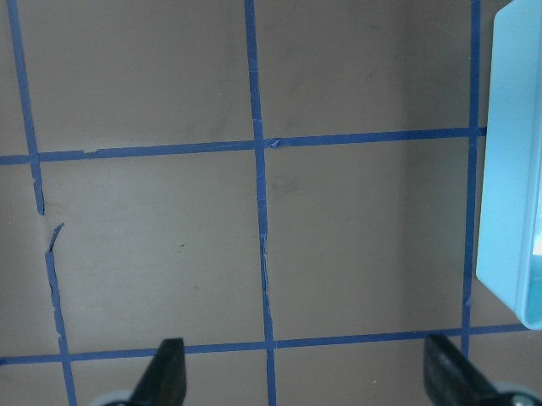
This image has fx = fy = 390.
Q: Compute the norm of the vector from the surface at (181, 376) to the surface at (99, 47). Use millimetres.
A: 383 mm
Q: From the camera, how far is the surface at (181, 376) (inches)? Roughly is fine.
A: 6 in
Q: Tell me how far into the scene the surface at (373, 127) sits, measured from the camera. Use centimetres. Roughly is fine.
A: 43 cm
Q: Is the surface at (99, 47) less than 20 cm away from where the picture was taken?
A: no
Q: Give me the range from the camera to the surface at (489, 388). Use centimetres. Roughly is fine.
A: 11 cm
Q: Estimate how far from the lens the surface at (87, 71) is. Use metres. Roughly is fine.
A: 0.42 m
